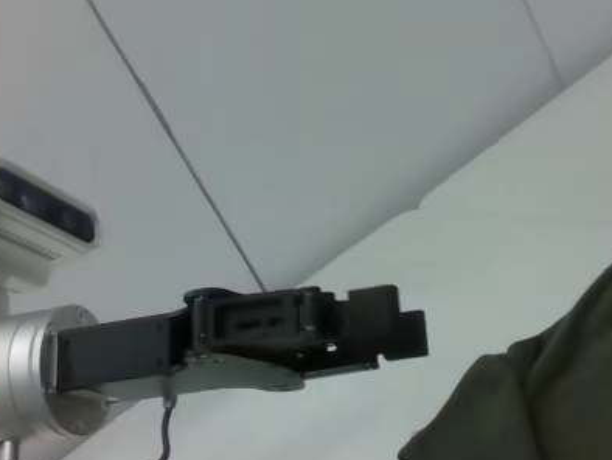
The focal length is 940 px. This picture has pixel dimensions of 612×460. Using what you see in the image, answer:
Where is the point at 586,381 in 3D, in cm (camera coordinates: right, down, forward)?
(14.3, 7.7, 48.2)

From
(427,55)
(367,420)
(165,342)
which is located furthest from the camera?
(427,55)

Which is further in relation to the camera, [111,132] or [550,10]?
[550,10]

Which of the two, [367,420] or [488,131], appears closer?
[367,420]

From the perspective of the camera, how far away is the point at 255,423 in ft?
2.160

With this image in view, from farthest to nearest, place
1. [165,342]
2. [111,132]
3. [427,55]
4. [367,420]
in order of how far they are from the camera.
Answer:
1. [427,55]
2. [111,132]
3. [367,420]
4. [165,342]

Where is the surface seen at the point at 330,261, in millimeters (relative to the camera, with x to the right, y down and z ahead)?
(23, 30, 892)

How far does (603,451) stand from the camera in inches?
16.97

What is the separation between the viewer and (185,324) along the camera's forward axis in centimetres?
38.8

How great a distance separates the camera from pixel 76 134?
783 mm

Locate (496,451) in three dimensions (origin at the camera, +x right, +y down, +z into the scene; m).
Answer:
(0.094, 0.109, 0.465)

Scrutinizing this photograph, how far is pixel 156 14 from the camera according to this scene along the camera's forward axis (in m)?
0.801

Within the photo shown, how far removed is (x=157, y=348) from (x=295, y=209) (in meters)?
0.503

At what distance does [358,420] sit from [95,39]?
397mm

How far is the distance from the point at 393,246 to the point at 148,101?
24.7 cm

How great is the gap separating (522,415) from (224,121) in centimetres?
44.5

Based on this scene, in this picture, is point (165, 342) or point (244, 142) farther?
point (244, 142)

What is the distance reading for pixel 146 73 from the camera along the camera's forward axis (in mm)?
803

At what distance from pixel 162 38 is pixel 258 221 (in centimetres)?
18.4

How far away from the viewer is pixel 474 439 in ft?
1.573

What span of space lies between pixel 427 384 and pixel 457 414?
2.86 inches

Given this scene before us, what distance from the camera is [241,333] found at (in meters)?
0.373

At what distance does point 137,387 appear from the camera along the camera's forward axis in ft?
1.288
